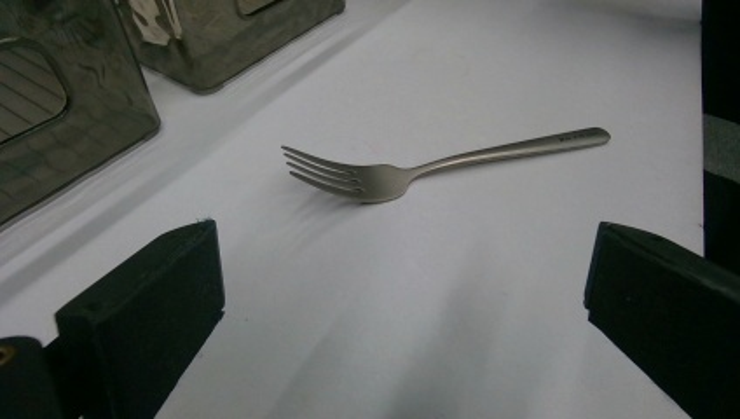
Between the spot at pixel x=398, y=154 and the spot at pixel x=442, y=350, the greater distance from the camera belongs to the spot at pixel x=398, y=154.
Between the spot at pixel x=522, y=152 and the spot at pixel x=37, y=152, the greater distance from the camera belongs to the spot at pixel x=522, y=152.
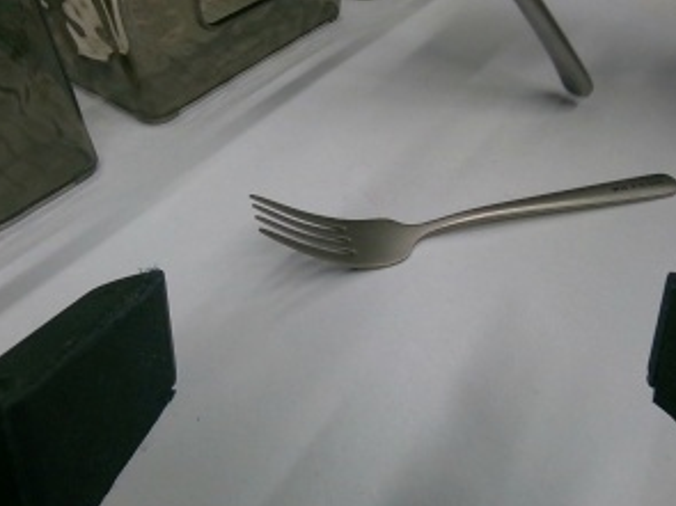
Between the spot at pixel x=67, y=475 and the fork near x=431, y=225, the greater distance from the camera belongs to the fork near x=431, y=225.
Between the spot at pixel x=237, y=447 and the spot at pixel x=349, y=44, the greater distance from the camera belongs to the spot at pixel x=349, y=44.
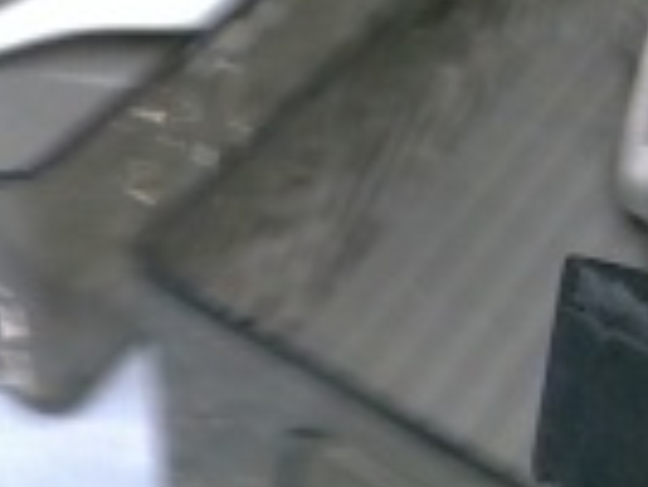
Between the spoon near x=26, y=26 and the spot at pixel x=353, y=314, the greater distance from the camera belongs to the spoon near x=26, y=26.
Between the spot at pixel x=163, y=17 and the spot at pixel x=319, y=2, the greater distance from the camera belongs to the spot at pixel x=163, y=17.
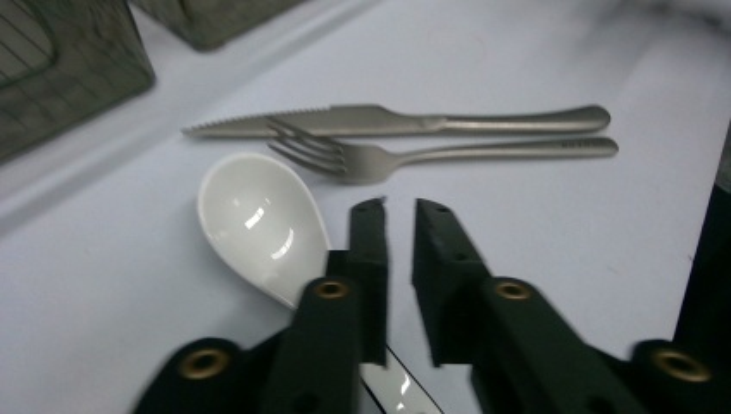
Between the spot at pixel x=526, y=278 and the spot at pixel x=287, y=106, the greater distance from the camera belongs to the spot at pixel x=287, y=106.
